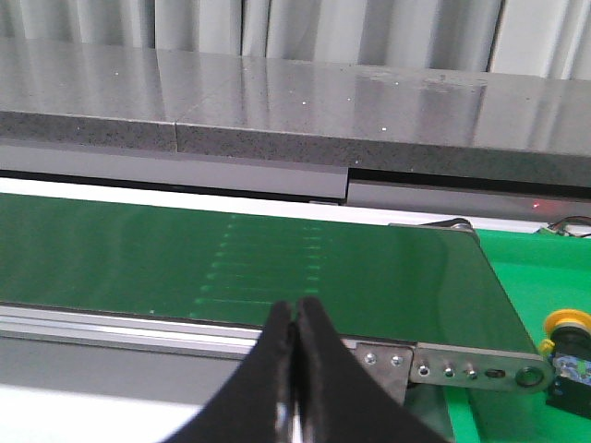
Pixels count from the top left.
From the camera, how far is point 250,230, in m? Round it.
0.39
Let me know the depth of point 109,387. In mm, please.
323
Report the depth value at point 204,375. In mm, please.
337
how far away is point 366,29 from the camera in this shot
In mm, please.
1022
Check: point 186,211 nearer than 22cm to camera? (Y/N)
N
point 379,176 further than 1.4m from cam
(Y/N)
N
